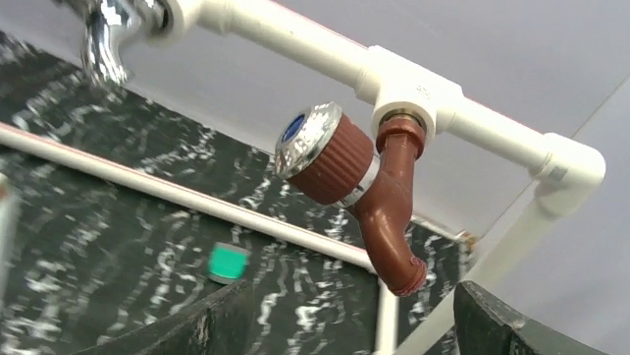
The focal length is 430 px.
How far off is the reddish-brown faucet at 390,209 from the hand's fingertips? (Unit: inches) A rough figure will do. Say it as you would aloud. Two inches.
